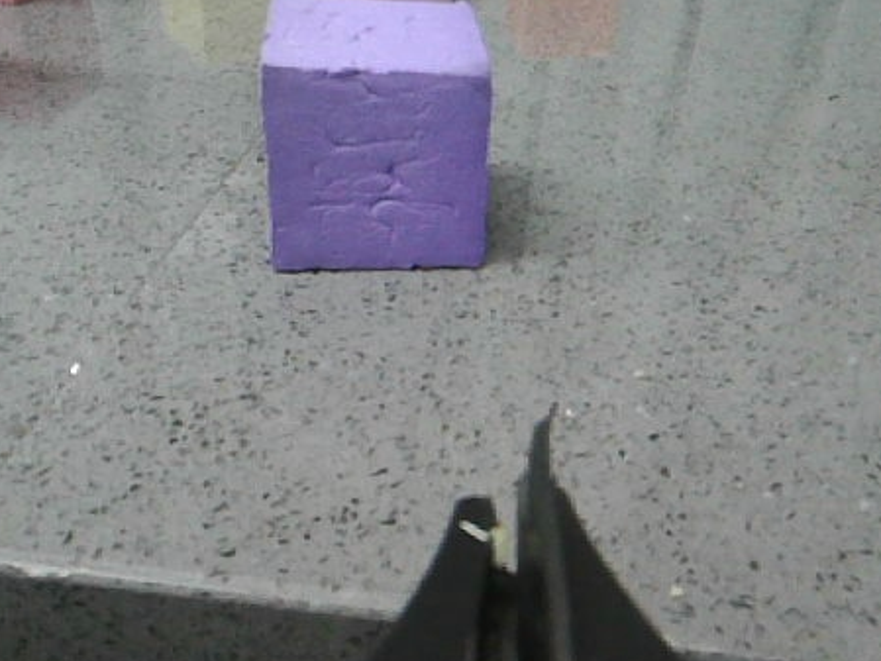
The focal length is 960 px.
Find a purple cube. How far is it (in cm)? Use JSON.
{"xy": [377, 89], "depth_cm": 24.4}
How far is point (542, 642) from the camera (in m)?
0.084
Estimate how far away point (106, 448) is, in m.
0.207
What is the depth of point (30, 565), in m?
0.180
